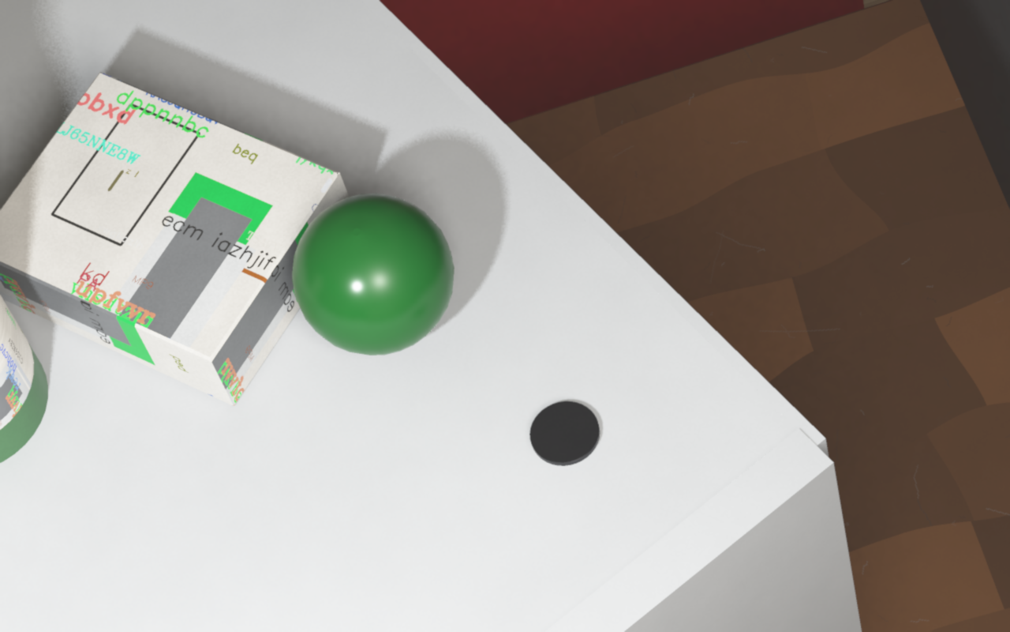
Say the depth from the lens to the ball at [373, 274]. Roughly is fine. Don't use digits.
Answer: Eighty-eight centimetres
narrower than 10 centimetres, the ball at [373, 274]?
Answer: Yes
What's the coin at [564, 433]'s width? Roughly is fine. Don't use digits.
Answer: Two centimetres
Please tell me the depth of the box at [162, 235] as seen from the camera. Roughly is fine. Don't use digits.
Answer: Ninety-two centimetres
